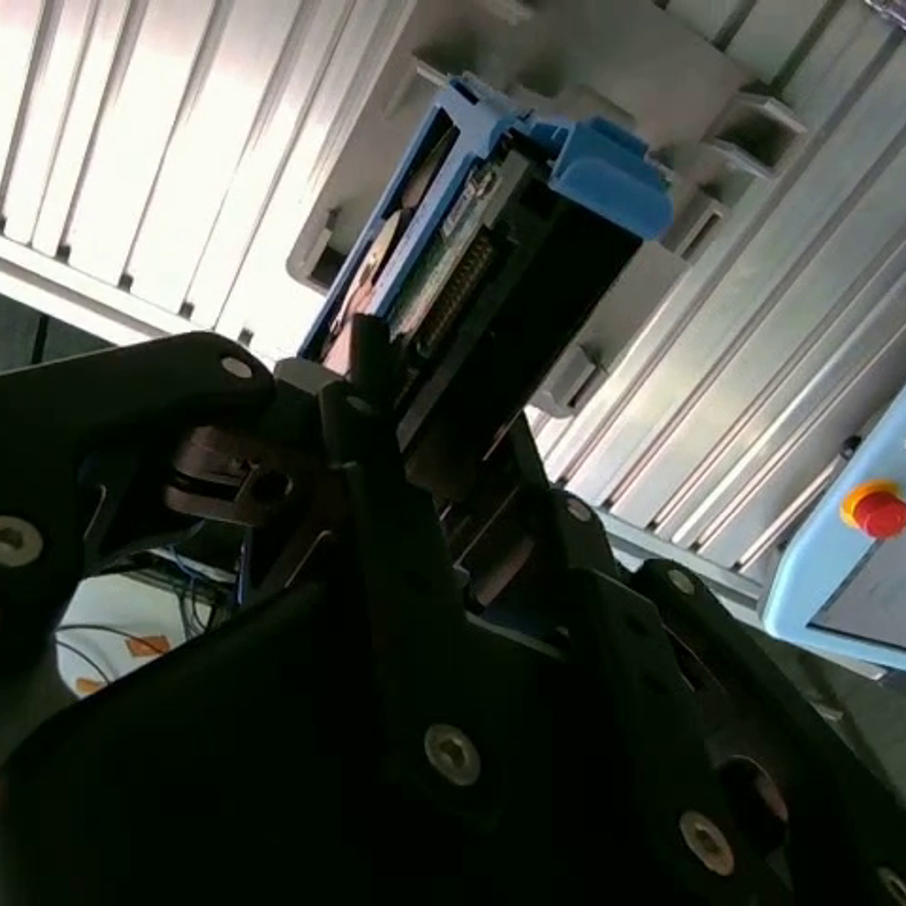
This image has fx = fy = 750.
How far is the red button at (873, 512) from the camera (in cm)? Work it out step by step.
Physical size ≈ 3.5 cm
Edges: (857, 529), (897, 489)
Apparent size = √((897 − 857)² + (529 − 489)²) = 57 px
Depth = focal length × physical size / apparent size = 750 × 3.5 / 57 = 46.1 cm
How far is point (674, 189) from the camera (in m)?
0.410
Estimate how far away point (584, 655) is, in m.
0.091
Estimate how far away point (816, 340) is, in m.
0.461
